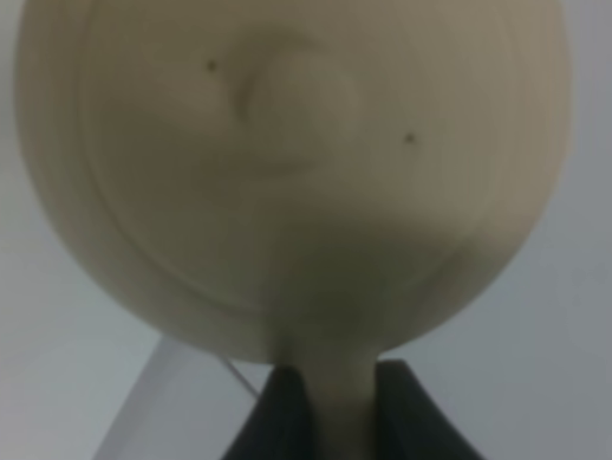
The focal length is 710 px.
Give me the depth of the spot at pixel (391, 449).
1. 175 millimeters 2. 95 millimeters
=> 2
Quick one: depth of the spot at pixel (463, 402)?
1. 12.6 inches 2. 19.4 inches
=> 1
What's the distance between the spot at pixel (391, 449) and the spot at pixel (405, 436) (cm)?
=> 0.5 centimeters
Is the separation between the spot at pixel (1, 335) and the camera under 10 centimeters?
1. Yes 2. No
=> 2
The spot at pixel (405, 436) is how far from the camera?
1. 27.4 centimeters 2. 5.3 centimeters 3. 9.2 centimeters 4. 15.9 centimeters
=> 3
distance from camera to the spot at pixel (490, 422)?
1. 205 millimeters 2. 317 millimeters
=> 2
